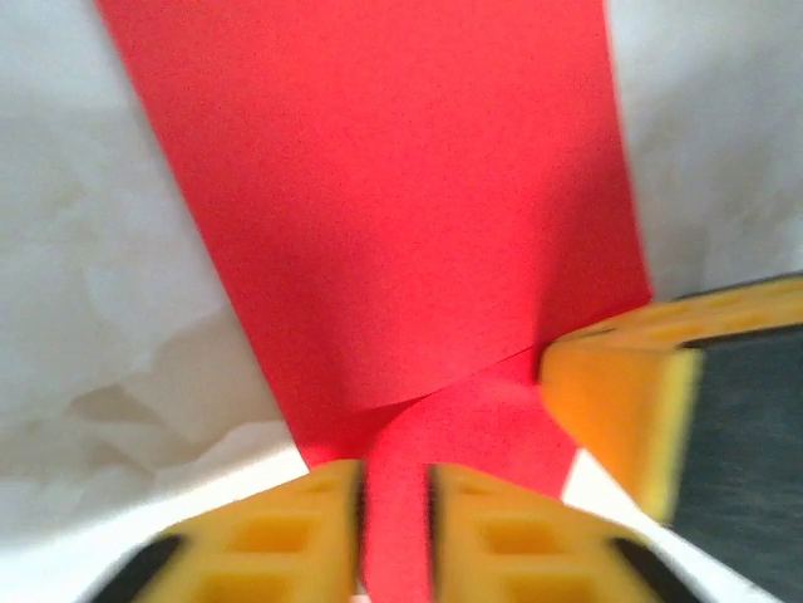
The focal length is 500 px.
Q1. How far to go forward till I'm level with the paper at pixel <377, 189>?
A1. around 0.03 meters

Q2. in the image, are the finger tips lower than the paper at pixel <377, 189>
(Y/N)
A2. Y

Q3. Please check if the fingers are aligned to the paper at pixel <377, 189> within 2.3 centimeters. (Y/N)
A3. N

